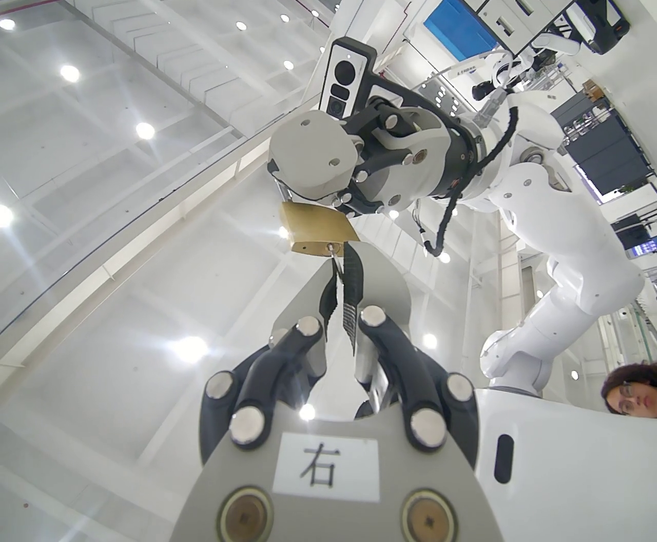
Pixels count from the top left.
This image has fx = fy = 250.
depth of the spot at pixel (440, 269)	4.88 metres
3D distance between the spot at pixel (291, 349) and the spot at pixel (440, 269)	5.27 metres
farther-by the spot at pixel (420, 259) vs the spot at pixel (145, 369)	1.93 metres
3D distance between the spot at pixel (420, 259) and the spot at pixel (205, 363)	4.09 metres
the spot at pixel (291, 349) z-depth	0.08 metres
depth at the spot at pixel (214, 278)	3.92 metres
